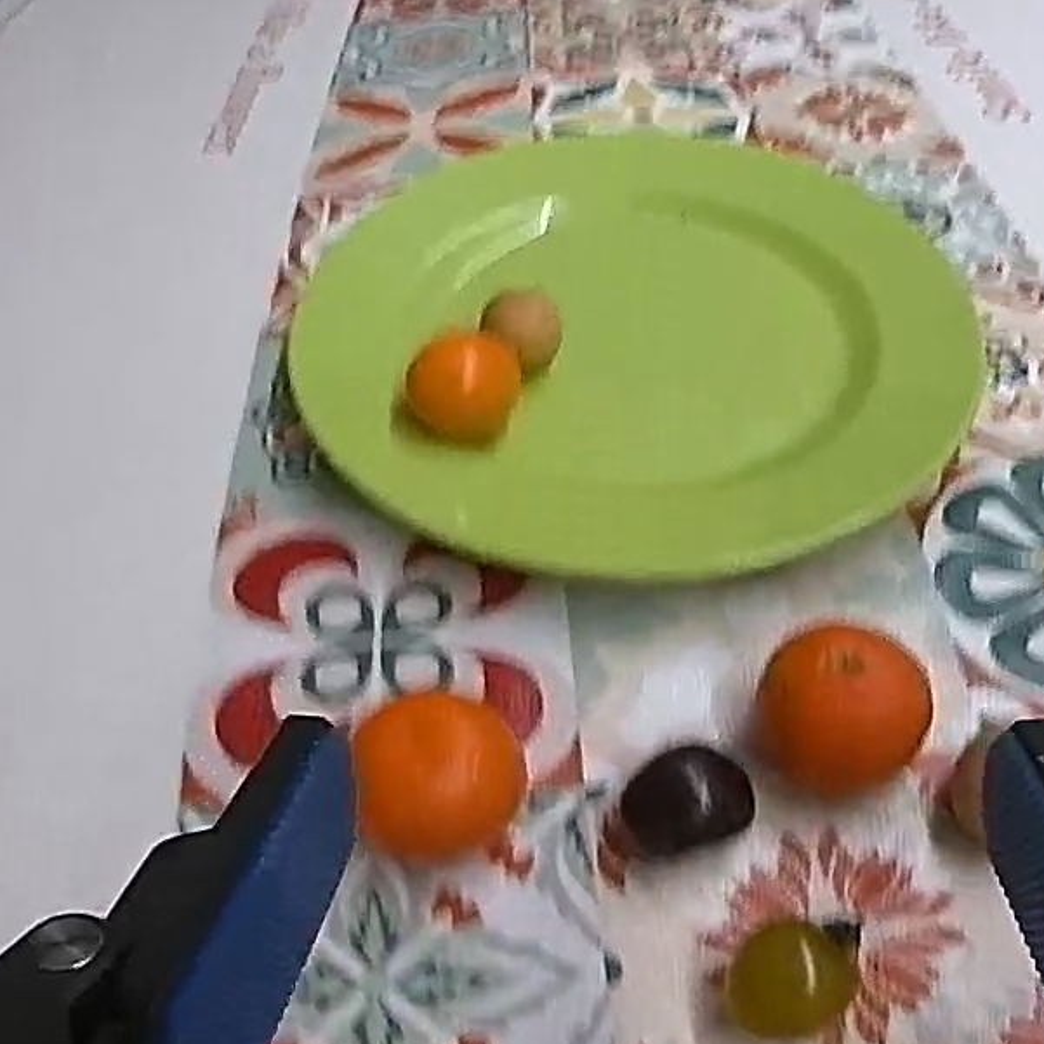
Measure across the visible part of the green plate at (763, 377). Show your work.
Actual size: about 21.4 cm
Opposite edges: (289, 357), (982, 357)
Size in the image = 982 - 289 = 693 px
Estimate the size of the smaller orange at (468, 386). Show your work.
Actual size: about 3.2 cm
Opposite edges: (410, 363), (515, 405)
Size in the image = sqrt((515 - 410)^2 + (405 - 363)^2) = 113 px
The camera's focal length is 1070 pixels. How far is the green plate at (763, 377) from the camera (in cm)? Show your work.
Distance = focal length * actual size / size in the image = 1070 * 21.4 / 693 = 33.0 cm
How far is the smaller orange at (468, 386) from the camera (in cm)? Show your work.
Distance = focal length * actual size / size in the image = 1070 * 3.2 / 113 = 30.3 cm
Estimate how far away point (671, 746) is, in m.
0.226
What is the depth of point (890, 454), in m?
0.296
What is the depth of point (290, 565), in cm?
28.2
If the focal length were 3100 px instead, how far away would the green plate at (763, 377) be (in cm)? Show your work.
Distance = focal length * actual size / size in the image = 3100 * 21.4 / 693 = 95.7 cm
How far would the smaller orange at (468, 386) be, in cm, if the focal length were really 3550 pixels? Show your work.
Distance = focal length * actual size / size in the image = 3550 * 3.2 / 113 = 100.5 cm
